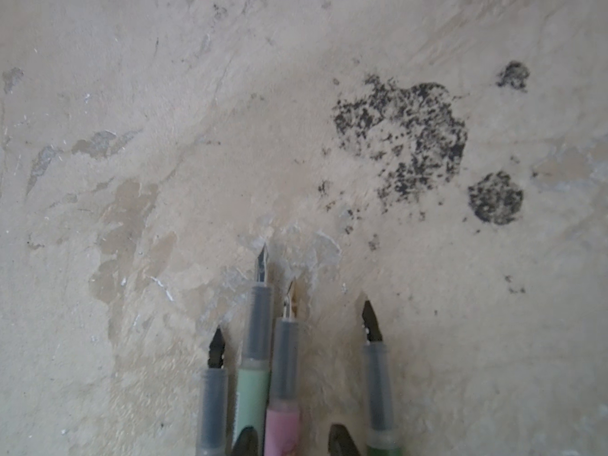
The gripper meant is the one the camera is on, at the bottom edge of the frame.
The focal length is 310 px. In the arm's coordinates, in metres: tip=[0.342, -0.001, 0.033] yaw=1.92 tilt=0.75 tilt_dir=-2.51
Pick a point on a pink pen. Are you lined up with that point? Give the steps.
Pink pen: pixel (282, 412)
Going straight down, the gripper lands at: (295, 435)
Offset right in the image ≈ -0.004 m
Offset up in the image ≈ 0.007 m
Image right, in the arm's axes = (cos(yaw), sin(yaw)) = (cos(1.92), sin(1.92)) = (-0.342, 0.940)
Image up, in the arm's axes = (-sin(yaw), cos(yaw)) = (-0.940, -0.342)
Move = offset right * image right + offset up * image up = -0.004 * (-0.342, 0.940) + 0.007 * (-0.940, -0.342) = (-0.005, -0.006) m
Target = tip + move = (0.342, -0.001) + (-0.005, -0.006) = (0.337, -0.007) m
Length of the move = sqrt((-0.005)^2 + (-0.006)^2) = 0.008 m
Lined up (within 0.02 m)? 0.008 < 0.02, so yes
